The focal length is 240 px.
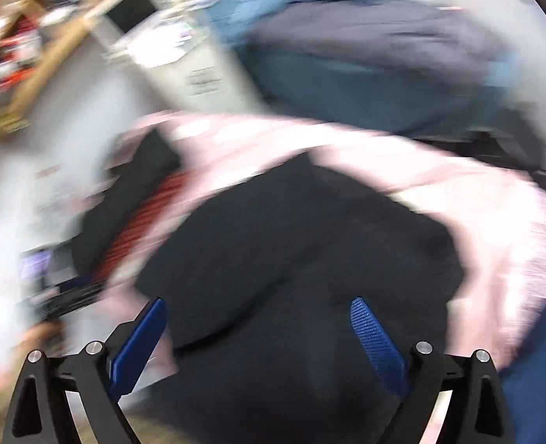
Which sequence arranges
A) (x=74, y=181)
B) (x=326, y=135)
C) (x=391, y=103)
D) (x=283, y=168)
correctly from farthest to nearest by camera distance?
(x=74, y=181) > (x=391, y=103) > (x=326, y=135) > (x=283, y=168)

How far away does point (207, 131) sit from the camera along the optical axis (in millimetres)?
623

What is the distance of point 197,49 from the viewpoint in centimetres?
80.6

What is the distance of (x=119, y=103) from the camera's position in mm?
1057

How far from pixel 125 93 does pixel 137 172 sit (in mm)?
951

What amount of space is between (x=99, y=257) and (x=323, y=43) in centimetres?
103.1

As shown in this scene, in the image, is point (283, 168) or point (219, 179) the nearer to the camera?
point (283, 168)

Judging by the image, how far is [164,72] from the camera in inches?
31.19

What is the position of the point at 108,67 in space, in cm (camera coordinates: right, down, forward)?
(-89.6, -88.9, 89.4)

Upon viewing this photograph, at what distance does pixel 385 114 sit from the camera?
2.740 ft

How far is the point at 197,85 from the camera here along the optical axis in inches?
36.36

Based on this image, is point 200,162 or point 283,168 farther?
point 200,162

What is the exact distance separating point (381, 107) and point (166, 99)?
971 millimetres

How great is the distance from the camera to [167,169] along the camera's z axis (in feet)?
1.658

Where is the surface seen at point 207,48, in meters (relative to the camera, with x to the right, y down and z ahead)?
(-0.269, -0.769, 0.823)

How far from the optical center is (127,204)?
0.489 metres

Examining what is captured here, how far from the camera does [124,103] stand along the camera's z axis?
3.533 ft

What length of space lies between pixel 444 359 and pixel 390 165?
0.402m

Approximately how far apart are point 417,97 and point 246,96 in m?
0.811

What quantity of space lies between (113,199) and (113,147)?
948 mm

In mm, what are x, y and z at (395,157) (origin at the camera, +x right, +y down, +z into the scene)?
(231, -123, 398)

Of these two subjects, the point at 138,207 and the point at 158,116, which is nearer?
the point at 138,207

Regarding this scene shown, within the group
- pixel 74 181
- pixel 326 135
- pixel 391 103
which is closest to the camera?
pixel 326 135
